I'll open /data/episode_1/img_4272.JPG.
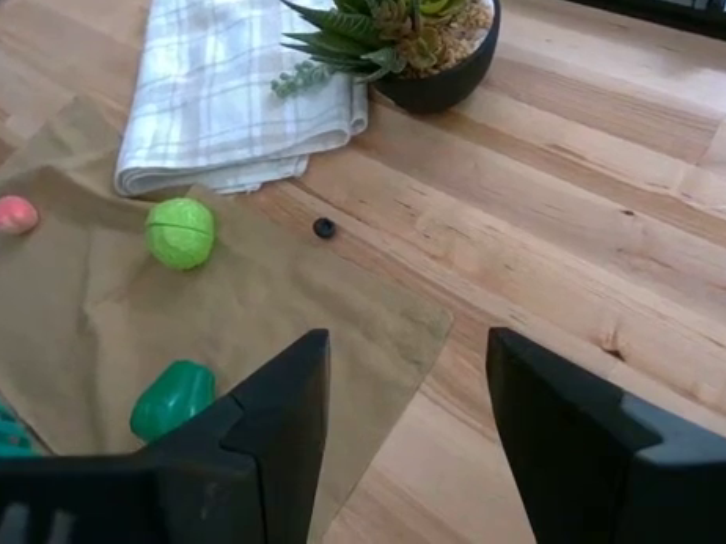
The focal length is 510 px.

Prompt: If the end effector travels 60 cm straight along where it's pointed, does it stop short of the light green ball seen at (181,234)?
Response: Nope.

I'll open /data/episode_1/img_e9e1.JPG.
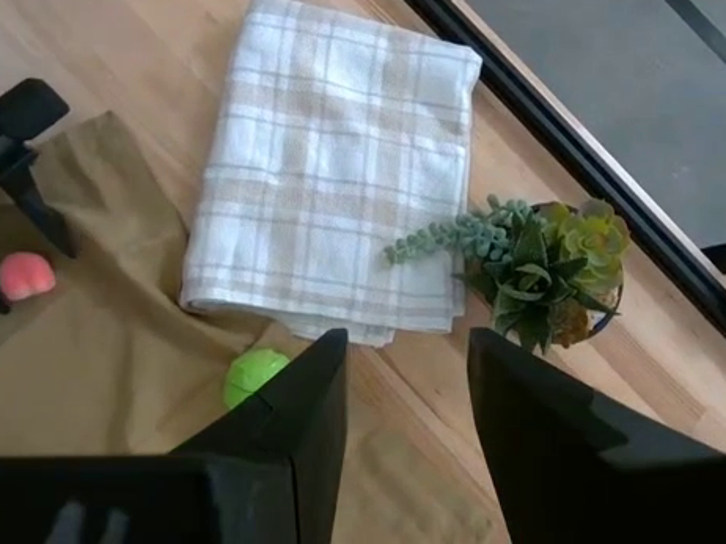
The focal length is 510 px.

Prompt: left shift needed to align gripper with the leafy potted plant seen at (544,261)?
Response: Nope.

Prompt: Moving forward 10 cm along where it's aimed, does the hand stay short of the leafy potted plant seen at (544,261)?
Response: Yep.

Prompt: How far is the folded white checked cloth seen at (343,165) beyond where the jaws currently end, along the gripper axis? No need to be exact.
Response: 30 cm.

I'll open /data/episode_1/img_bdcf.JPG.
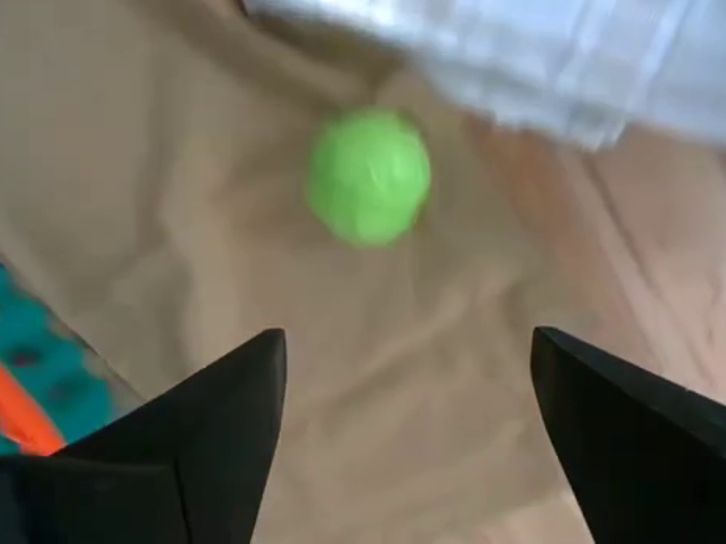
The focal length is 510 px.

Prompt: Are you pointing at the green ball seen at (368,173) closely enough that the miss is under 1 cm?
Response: Nope.

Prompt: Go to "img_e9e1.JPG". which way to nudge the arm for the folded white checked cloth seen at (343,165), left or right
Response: Left.

